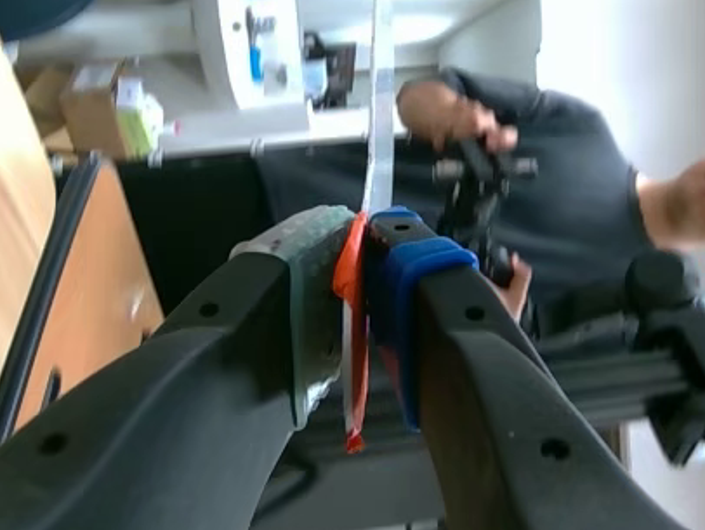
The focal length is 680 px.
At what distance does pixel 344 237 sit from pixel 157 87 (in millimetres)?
2384

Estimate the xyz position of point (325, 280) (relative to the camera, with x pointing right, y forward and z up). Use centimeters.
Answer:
(-0.4, 11.1, -0.2)

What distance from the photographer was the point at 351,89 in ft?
9.227

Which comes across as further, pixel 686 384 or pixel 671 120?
pixel 671 120

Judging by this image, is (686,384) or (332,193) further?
(332,193)

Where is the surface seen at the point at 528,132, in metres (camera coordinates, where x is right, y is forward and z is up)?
(0.286, 1.071, 0.214)

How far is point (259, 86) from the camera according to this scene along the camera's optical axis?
97.74 inches

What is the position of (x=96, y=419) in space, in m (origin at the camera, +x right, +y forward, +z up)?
(-0.024, 0.069, -0.015)

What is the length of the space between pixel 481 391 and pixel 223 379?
0.031 meters

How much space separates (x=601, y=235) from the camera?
3.423 feet

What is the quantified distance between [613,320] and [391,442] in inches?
15.63

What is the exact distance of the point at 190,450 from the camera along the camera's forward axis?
0.077 metres

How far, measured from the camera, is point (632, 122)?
2.549 meters

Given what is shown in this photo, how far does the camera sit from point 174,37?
223.3 centimetres

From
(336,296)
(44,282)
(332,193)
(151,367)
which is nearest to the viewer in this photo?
(151,367)

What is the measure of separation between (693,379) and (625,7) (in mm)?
2111

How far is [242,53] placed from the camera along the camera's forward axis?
230.9 cm

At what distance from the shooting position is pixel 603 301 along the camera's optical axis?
98.2 centimetres

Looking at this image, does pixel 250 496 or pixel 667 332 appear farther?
pixel 667 332

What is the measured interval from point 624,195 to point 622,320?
8.73 inches

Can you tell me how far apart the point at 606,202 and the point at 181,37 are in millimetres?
1657

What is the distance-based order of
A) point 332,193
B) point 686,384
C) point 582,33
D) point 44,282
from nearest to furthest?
point 44,282 < point 686,384 < point 332,193 < point 582,33

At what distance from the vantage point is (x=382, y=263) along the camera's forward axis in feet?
0.343
